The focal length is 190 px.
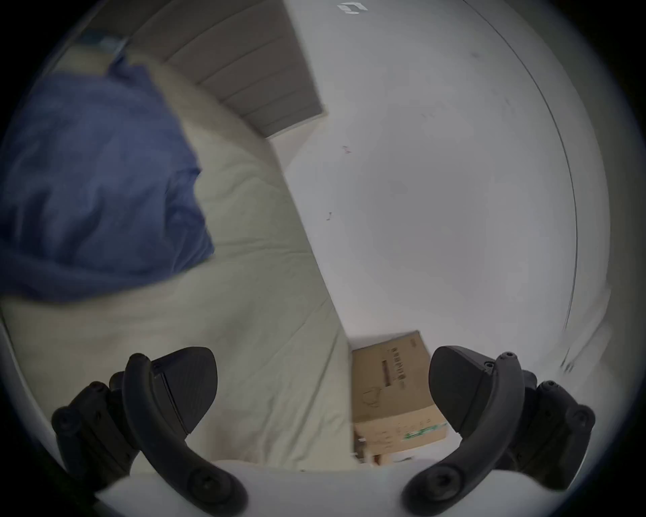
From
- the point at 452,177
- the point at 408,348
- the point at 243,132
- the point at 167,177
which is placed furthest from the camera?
the point at 408,348

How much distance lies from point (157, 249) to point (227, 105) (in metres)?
0.67

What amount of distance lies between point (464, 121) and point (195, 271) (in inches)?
60.58

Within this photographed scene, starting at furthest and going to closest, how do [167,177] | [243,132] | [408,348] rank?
[408,348] → [243,132] → [167,177]

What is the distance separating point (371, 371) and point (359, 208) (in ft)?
3.18

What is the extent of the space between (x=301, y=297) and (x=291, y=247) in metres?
0.21

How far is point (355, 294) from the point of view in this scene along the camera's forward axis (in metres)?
1.17

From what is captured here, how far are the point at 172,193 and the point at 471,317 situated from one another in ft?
5.51

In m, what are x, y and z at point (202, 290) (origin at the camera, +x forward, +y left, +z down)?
(0.289, 0.212, 0.055)

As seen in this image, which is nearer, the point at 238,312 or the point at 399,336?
the point at 238,312

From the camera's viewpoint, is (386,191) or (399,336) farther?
(399,336)

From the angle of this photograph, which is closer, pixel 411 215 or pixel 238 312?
pixel 238 312

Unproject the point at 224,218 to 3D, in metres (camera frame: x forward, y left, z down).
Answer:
(0.411, 0.235, -0.098)

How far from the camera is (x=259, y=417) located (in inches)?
10.77

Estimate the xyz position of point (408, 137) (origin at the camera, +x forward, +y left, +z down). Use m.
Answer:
(0.895, -0.492, -0.705)

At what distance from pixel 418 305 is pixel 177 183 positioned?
1.31 m

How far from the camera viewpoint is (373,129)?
0.91m

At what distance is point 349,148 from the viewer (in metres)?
0.96

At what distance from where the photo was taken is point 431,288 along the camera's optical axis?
3.581ft

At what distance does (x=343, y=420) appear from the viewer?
0.59 metres

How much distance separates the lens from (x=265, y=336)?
41.6 centimetres

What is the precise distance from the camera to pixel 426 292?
3.617ft

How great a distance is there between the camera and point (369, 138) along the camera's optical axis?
931 millimetres
